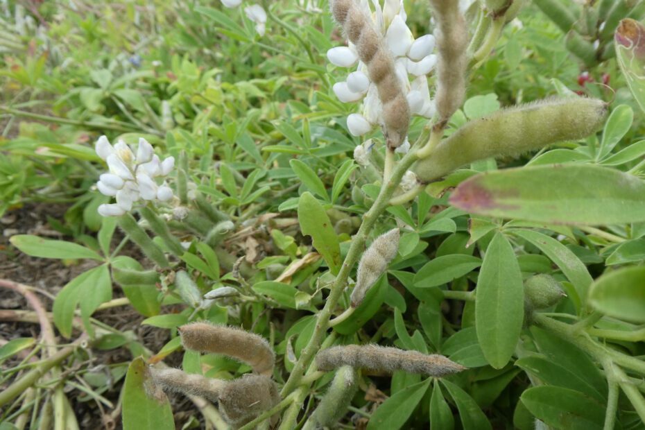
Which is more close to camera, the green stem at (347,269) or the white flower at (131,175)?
The green stem.
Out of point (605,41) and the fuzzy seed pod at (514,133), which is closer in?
The fuzzy seed pod at (514,133).
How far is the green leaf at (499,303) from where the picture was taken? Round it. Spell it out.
Twenty-nine centimetres.
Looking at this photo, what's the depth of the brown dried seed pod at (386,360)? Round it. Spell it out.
Twenty-eight centimetres.
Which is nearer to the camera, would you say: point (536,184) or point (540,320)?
Point (536,184).
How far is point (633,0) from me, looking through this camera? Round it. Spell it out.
Forty-four centimetres.
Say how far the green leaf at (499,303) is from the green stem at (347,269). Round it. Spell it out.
Seven centimetres.
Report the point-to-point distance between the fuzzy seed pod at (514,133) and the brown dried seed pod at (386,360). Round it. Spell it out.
Eleven centimetres.
